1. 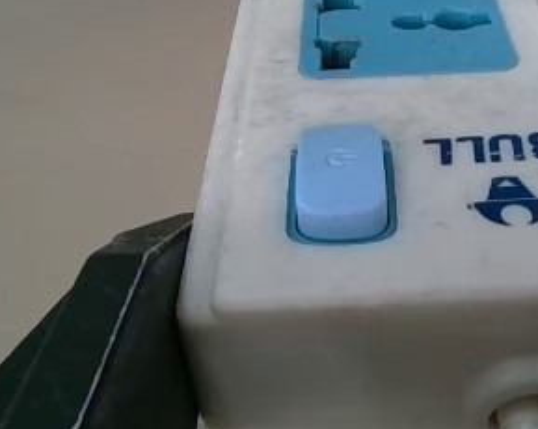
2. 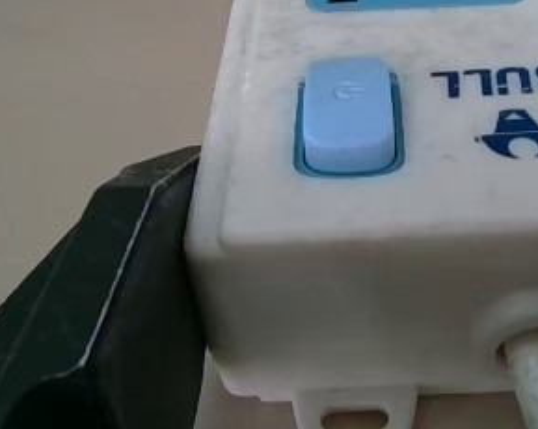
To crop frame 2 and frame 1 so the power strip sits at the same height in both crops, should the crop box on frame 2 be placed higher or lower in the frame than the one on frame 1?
higher
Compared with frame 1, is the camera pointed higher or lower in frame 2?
lower
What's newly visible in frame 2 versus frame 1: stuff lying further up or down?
down
